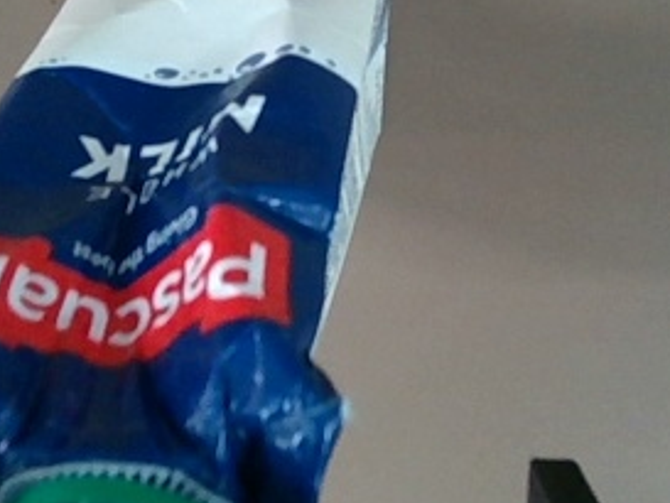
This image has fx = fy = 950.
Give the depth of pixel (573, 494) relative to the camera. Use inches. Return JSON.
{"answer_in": 5.4}
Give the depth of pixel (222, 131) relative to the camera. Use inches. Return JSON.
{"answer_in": 5.7}
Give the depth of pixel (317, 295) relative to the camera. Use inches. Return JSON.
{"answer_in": 5.0}
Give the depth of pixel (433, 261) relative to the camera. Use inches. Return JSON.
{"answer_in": 12.8}
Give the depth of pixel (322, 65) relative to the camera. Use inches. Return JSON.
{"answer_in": 6.4}
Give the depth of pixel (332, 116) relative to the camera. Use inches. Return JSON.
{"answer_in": 6.1}
